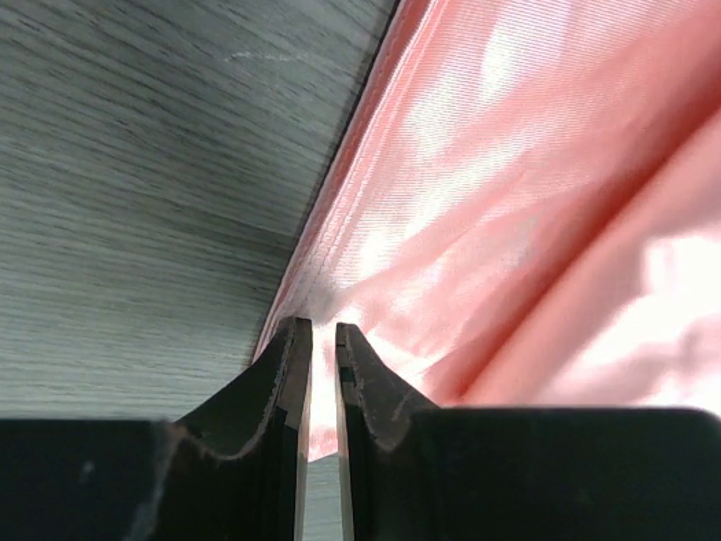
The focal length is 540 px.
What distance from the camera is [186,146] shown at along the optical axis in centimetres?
10.0

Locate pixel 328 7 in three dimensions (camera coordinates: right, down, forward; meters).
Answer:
(-0.006, -0.047, 0.095)

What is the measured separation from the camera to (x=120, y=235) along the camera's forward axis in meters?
0.107

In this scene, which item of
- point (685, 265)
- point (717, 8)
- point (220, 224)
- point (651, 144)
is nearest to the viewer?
point (220, 224)

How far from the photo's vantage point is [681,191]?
0.177m

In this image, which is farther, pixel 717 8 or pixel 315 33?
pixel 717 8

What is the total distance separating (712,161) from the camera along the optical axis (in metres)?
0.172

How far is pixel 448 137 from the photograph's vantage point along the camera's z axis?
0.128 meters

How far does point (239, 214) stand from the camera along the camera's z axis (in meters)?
0.118

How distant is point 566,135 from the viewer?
148mm

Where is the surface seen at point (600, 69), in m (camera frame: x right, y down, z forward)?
(0.060, -0.050, 0.136)

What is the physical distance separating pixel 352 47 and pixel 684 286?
0.157m

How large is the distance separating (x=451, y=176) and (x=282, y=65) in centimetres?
5.6

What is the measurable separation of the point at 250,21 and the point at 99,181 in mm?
40

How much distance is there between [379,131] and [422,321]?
0.258 feet

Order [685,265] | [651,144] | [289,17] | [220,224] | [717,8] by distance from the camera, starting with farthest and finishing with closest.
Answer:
[685,265] → [651,144] → [717,8] → [220,224] → [289,17]

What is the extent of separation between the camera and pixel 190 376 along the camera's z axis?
14.8 centimetres

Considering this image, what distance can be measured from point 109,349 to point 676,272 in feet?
0.597

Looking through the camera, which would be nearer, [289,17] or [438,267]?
[289,17]

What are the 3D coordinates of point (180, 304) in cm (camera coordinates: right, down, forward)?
(-4.3, 0.8, 12.8)

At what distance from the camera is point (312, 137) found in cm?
11.2

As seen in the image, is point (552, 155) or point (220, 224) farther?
point (552, 155)

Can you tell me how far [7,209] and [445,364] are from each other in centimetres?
15.3
